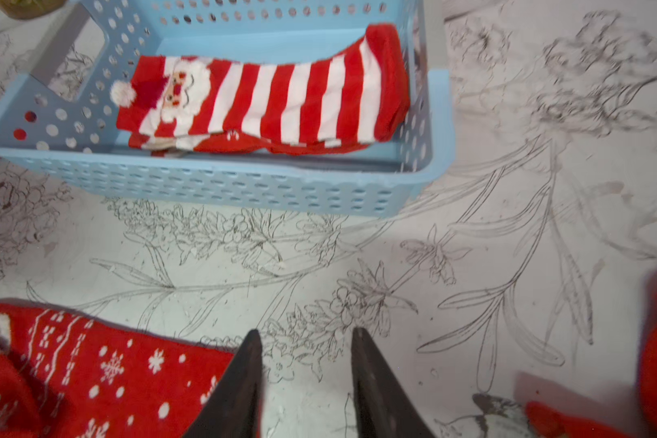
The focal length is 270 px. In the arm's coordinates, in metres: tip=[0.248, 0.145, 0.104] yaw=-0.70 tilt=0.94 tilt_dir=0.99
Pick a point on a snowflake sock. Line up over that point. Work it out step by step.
Snowflake sock: pixel (127, 383)
Going straight down, the gripper lands at: (330, 343)
Offset right in the image ≈ -0.137 m
Offset up in the image ≈ -0.024 m
Image right, in the arm's axes = (cos(yaw), sin(yaw)) = (cos(-0.70), sin(-0.70)) = (0.765, -0.644)
Image up, in the arm's axes = (-sin(yaw), cos(yaw)) = (0.644, 0.765)
Move = offset right * image right + offset up * image up = -0.137 * (0.765, -0.644) + (-0.024) * (0.644, 0.765) = (-0.120, 0.070) m
Goal = tip + move = (0.248, 0.145) + (-0.120, 0.070) = (0.128, 0.215) m
Distance to move = sqrt((-0.120)^2 + 0.070^2) = 0.139 m
Already lined up (within 0.02 m)? 0.139 >= 0.02, so no
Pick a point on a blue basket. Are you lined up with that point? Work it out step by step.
Blue basket: pixel (292, 5)
Going straight down, the gripper lands at: (330, 343)
Offset right in the image ≈ -0.025 m
Offset up in the image ≈ 0.278 m
Image right, in the arm's axes = (cos(yaw), sin(yaw)) = (cos(-0.70), sin(-0.70)) = (0.765, -0.644)
Image up, in the arm's axes = (-sin(yaw), cos(yaw)) = (0.644, 0.765)
Move = offset right * image right + offset up * image up = -0.025 * (0.765, -0.644) + 0.278 * (0.644, 0.765) = (0.160, 0.229) m
Goal = tip + move = (0.248, 0.145) + (0.160, 0.229) = (0.408, 0.374) m
Distance to move = sqrt(0.160^2 + 0.229^2) = 0.279 m
Lined up (within 0.02 m)? 0.279 >= 0.02, so no
